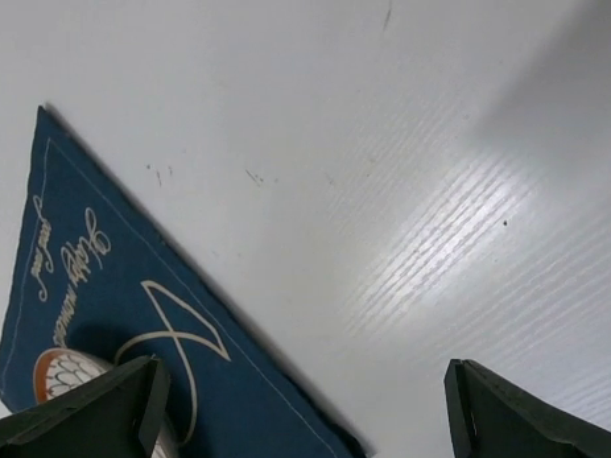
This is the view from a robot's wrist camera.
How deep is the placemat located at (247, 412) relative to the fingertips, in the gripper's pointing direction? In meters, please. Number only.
0.117
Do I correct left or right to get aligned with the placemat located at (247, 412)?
left
